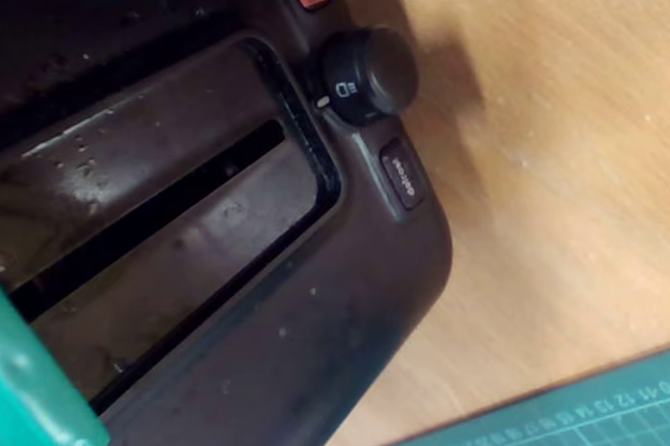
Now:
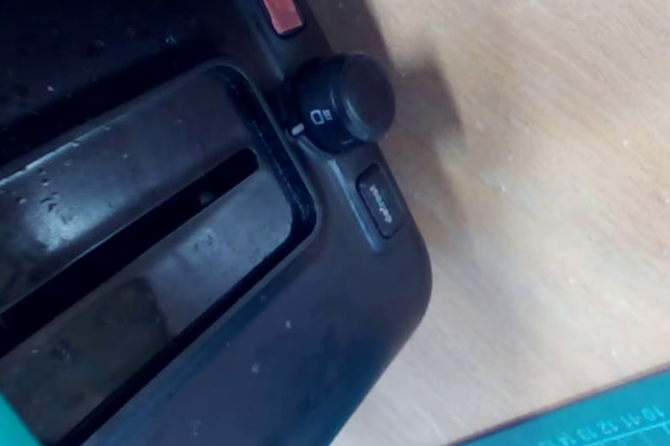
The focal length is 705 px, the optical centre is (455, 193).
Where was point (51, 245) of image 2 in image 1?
[86, 209]
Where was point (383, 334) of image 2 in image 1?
[405, 304]
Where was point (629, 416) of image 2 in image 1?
[646, 389]
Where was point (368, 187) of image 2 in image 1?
[390, 160]
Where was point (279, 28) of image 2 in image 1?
[305, 1]
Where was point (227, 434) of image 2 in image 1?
[254, 394]
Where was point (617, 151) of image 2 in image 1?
[639, 126]
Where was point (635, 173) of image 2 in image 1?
[657, 148]
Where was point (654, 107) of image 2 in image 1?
out of view
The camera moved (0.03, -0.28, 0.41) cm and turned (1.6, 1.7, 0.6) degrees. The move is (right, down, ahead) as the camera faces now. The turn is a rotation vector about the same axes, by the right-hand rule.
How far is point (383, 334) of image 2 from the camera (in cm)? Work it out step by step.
Same point in image 1: (405, 304)
Lens distortion: small
Without the rotation = (405, 304) rotated by (-1.6, -1.7, -0.6) degrees = (385, 325)
Shift in y = 325 - 334 = -9 px, too small to triangulate
Depth by eye ~ 30.0 cm
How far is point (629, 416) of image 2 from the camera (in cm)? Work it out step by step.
Same point in image 1: (646, 389)
Lens distortion: small
Without the rotation = (646, 389) rotated by (-1.6, -1.7, -0.6) degrees = (627, 407)
Shift in y = 407 - 416 = -9 px, too small to triangulate
Depth by eye ~ 36.7 cm
